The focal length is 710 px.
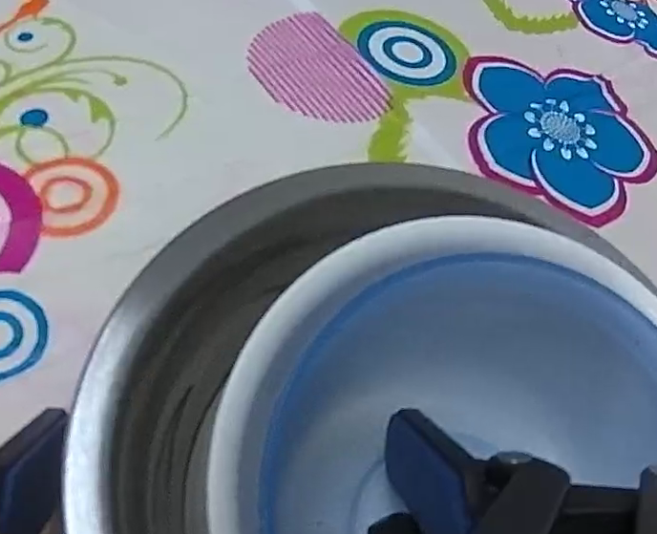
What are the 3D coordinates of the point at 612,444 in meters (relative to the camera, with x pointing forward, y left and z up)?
(0.140, -0.061, -0.037)

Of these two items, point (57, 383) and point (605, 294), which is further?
point (57, 383)

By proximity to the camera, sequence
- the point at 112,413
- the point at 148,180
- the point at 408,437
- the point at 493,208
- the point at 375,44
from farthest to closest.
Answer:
the point at 375,44 > the point at 148,180 > the point at 493,208 > the point at 408,437 > the point at 112,413

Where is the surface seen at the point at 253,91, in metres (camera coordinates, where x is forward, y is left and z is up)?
(0.232, 0.024, 0.059)

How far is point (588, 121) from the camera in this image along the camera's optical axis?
267mm

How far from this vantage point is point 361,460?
0.143 m

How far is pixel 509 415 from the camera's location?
148mm

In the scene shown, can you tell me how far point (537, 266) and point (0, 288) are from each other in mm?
131

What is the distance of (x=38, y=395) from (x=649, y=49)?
308 millimetres

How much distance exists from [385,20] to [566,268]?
0.168 meters

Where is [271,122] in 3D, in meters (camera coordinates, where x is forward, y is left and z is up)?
(0.225, 0.018, 0.046)

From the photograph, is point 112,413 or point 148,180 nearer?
point 112,413

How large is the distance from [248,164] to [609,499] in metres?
0.152

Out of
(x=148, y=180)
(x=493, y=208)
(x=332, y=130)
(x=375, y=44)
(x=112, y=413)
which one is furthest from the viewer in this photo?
(x=375, y=44)

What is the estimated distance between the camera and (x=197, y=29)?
0.802 ft

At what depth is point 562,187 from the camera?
0.241m

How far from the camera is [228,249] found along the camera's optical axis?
129mm

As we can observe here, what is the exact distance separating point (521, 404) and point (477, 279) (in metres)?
0.030

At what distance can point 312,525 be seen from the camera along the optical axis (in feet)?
0.450

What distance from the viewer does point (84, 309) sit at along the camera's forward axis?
0.573 feet

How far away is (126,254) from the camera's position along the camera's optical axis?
0.611 ft

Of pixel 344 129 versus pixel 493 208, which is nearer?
pixel 493 208

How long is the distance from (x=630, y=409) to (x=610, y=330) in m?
0.017
